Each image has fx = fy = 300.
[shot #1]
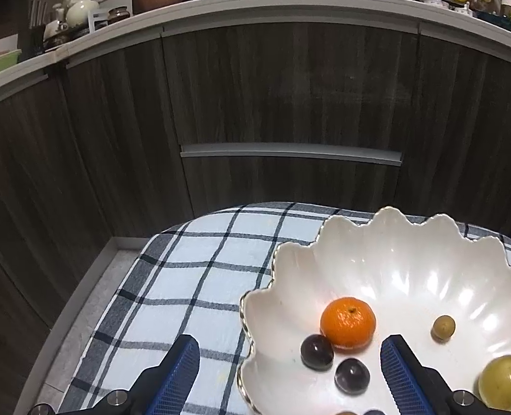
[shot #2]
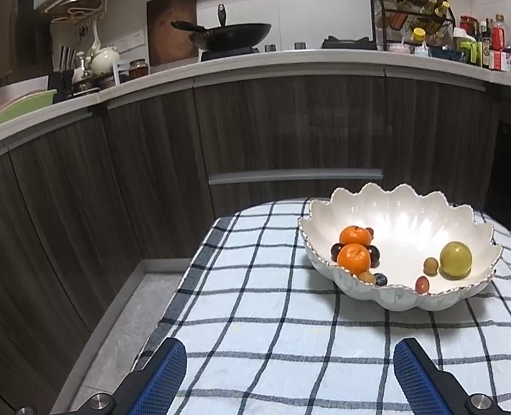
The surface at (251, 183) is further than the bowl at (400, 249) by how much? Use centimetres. Approximately 59.5 cm
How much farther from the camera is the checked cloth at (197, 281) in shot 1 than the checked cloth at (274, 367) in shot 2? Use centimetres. 4.6 cm
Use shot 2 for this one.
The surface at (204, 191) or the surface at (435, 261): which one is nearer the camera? The surface at (435, 261)
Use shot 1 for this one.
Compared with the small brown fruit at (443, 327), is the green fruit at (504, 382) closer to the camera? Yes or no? Yes
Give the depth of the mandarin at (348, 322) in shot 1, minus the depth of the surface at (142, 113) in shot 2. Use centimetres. -73.9 cm
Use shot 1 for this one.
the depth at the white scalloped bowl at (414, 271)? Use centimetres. Approximately 26.6 cm
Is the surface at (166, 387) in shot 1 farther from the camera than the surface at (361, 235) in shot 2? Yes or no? No
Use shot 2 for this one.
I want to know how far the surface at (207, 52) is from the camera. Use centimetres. Approximately 105.2 cm
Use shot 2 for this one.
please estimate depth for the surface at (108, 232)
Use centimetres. Approximately 101.1 cm
